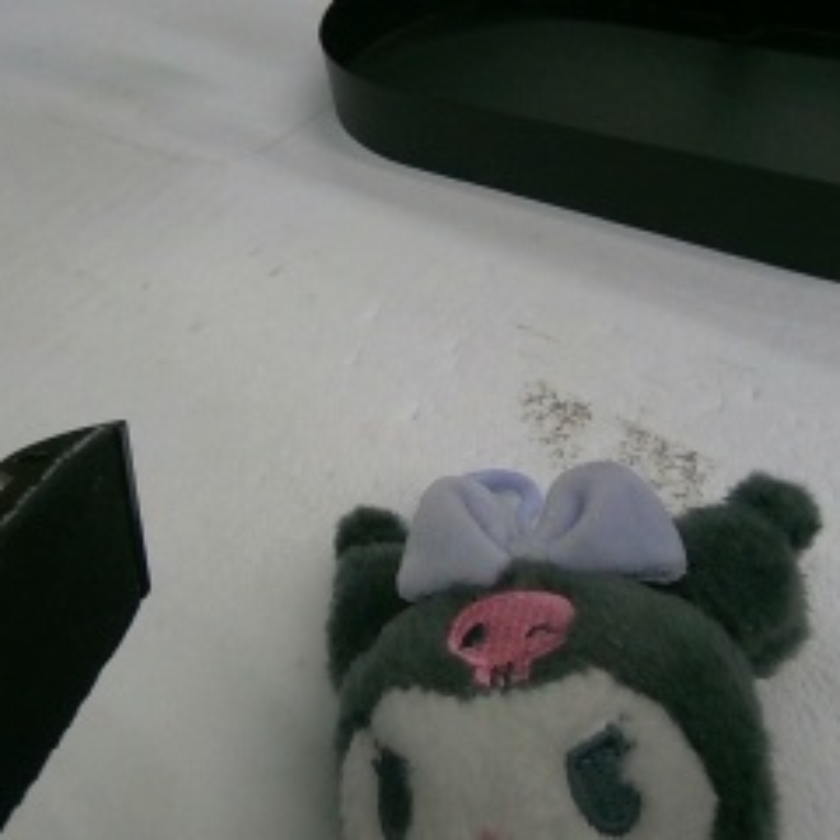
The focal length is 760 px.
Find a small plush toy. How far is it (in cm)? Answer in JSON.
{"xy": [561, 628], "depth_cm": 10.6}
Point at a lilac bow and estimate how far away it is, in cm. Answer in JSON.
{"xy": [596, 530], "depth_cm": 12.3}
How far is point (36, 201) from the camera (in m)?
0.297
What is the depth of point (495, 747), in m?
0.095
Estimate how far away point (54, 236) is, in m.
0.278
